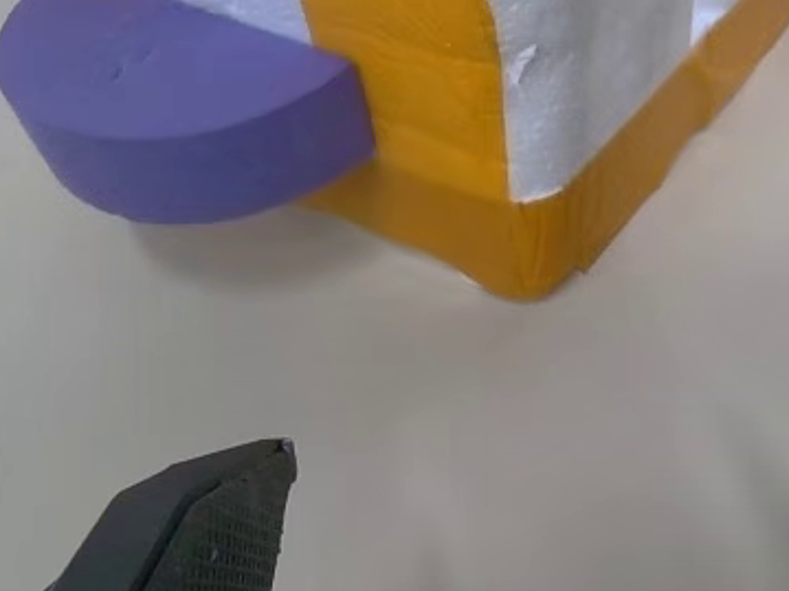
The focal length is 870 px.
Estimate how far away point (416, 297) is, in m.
0.226
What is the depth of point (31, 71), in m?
0.203
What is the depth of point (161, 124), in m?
0.187
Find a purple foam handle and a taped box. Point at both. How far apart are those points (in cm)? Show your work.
Purple foam handle: pixel (172, 113), depth ~ 18.9 cm
Taped box: pixel (543, 31), depth ~ 17.8 cm
Difference in the image plane ~ 8.2 cm
Depth difference = 18.9 - 17.8 = 1.1 cm
Straight-line distance = sqrt(difference in the image plane**2 + depth difference**2) = sqrt(8.2**2 + 1.1**2) = 8.3 cm
